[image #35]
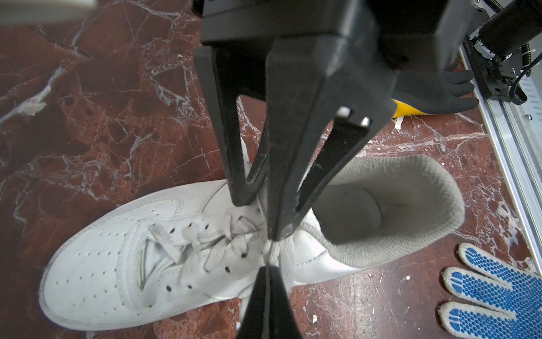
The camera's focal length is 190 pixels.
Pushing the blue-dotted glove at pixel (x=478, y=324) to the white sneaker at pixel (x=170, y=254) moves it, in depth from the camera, closer
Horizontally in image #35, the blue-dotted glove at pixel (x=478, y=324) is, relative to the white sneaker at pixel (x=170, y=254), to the right.
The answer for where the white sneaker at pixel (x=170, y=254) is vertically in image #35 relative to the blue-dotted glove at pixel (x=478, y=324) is up.
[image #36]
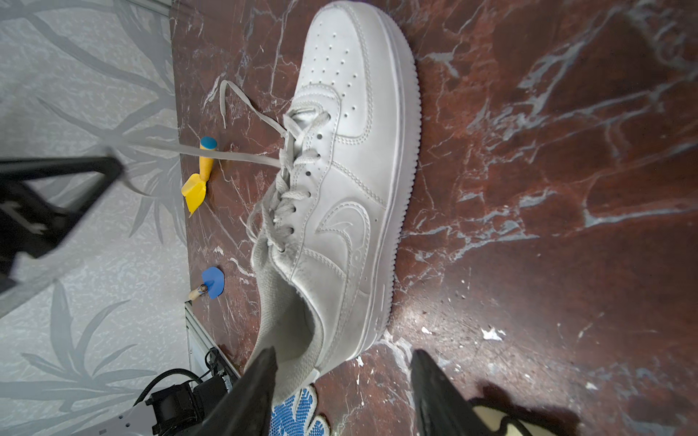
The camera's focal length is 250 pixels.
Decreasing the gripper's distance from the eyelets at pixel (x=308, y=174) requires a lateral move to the left.
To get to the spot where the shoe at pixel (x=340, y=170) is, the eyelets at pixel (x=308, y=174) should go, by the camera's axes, 2.2 cm to the right, 0.3 cm up and 0.0 cm forward.
